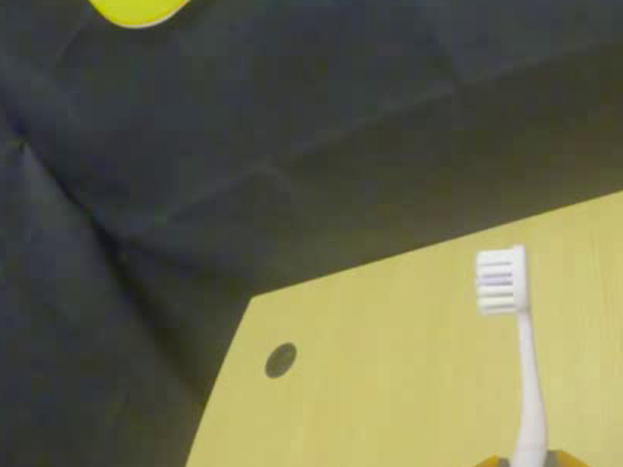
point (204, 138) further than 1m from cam no
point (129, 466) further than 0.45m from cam yes
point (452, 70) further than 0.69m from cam no
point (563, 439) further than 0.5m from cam no
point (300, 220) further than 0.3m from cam yes
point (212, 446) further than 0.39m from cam yes
